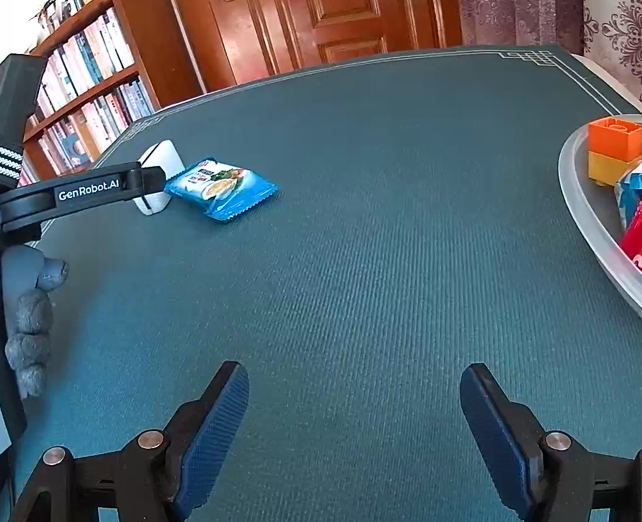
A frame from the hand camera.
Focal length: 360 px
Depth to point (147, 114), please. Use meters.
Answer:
1.004
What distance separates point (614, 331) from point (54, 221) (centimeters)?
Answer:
60.5
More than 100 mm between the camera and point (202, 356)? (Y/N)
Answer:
Y
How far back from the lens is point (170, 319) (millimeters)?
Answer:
213
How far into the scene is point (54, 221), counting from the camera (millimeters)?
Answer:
416
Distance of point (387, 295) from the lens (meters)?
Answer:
0.181
